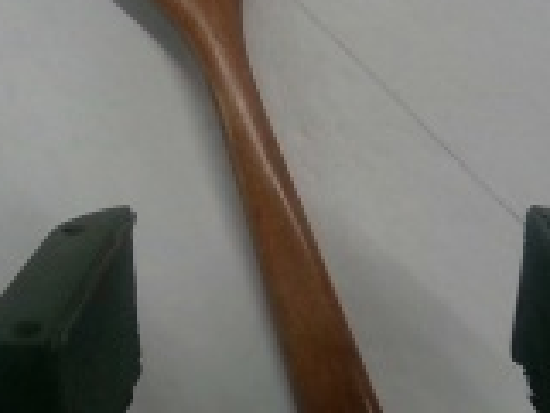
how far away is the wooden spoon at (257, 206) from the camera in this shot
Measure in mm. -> 139 mm, roughly.
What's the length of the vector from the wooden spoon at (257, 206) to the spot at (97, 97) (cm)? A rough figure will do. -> roughly 4 cm
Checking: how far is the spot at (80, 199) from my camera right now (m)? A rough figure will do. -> Somewhere near 0.15 m.
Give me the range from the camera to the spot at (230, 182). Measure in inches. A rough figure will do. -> Roughly 6 in.
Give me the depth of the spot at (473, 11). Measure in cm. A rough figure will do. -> Roughly 15 cm from the viewpoint.
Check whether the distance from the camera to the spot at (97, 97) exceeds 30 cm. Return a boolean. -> false
